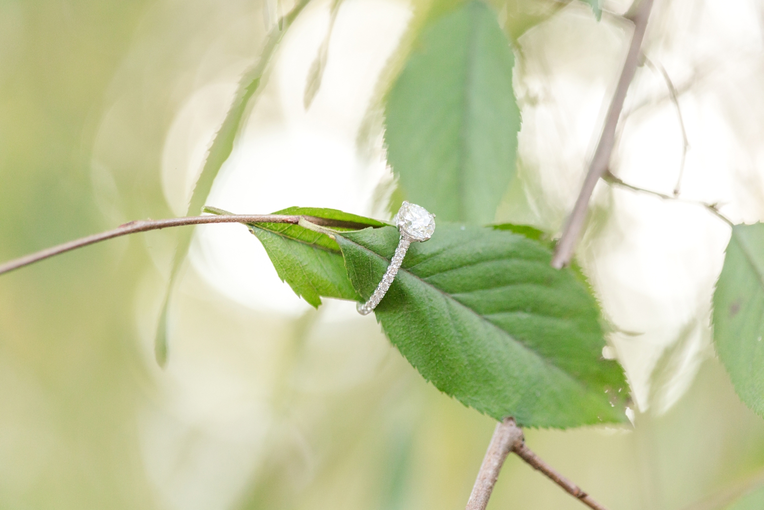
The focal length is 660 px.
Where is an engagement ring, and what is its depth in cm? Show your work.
Position in the image: (409, 234)
Edge pixels: (366, 314), (423, 207)
Apparent size = sqrt((423 - 366)^2 + (314 - 207)^2) = 121 px
Real size ≈ 2.3 cm
Depth = focal length * real size / apparent size = 660 * 2.3 / 121 = 12.5 cm
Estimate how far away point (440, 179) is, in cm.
16.5
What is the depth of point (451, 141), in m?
0.169
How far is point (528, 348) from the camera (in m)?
0.126
